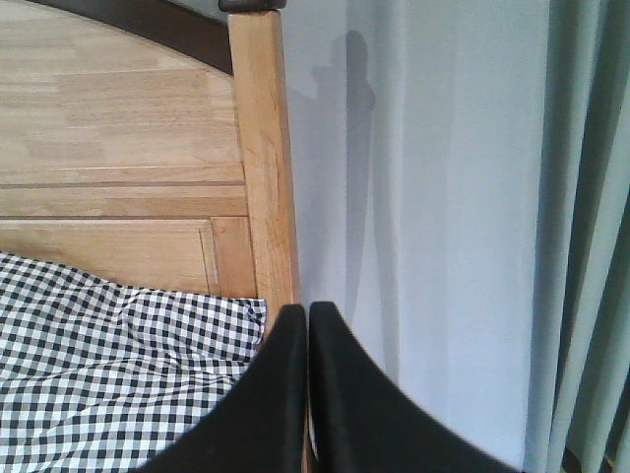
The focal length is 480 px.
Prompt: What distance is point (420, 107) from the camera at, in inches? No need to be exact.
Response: Approximately 29in

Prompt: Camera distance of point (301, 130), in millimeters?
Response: Approximately 814mm

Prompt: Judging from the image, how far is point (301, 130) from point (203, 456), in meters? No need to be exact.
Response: Approximately 0.77m

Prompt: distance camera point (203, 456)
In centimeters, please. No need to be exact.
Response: Approximately 6cm

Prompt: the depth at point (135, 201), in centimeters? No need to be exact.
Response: Approximately 76cm

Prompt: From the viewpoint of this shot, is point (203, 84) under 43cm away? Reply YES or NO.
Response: NO

